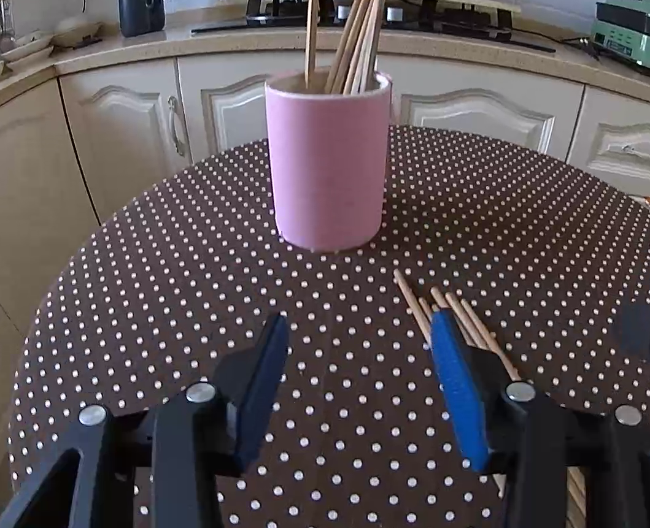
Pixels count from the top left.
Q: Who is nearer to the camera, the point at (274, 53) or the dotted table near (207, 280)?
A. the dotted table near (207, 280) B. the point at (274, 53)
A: A
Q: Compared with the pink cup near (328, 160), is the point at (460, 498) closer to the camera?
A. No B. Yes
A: B
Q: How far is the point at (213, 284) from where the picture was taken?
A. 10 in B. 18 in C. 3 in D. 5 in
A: A
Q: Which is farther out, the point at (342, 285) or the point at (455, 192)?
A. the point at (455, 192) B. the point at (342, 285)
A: A
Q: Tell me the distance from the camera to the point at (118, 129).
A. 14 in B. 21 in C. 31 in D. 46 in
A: C
